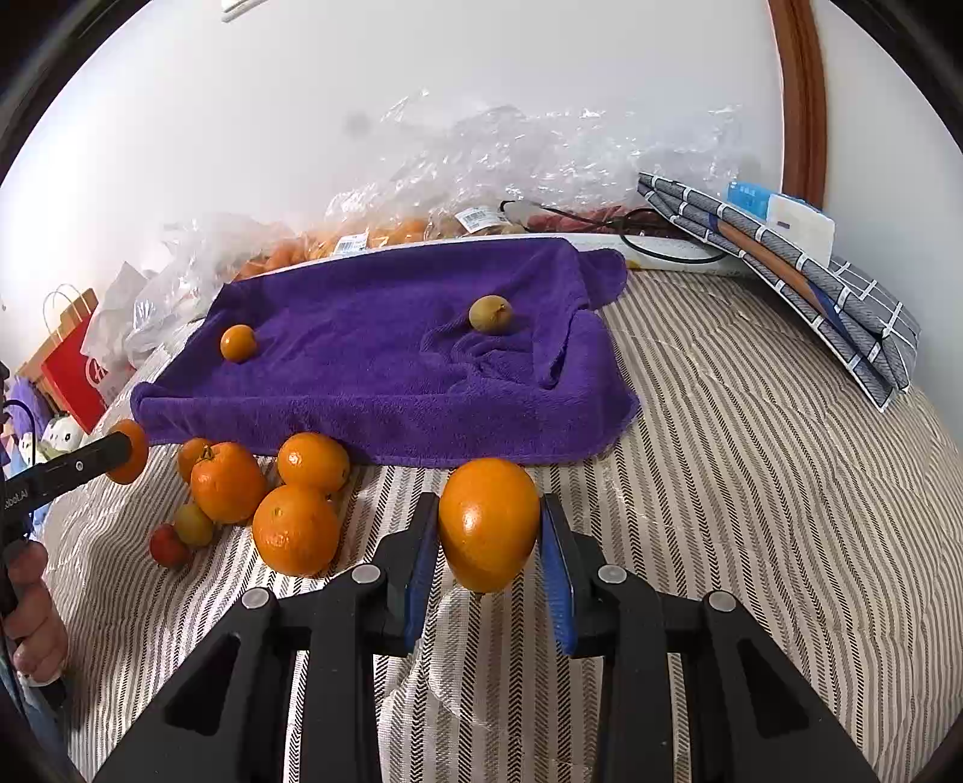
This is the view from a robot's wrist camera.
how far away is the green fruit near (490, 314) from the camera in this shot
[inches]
9.0

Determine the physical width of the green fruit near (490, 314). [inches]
1.1

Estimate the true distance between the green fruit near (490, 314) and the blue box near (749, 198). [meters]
0.339

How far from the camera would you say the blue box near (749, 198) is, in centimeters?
28.3

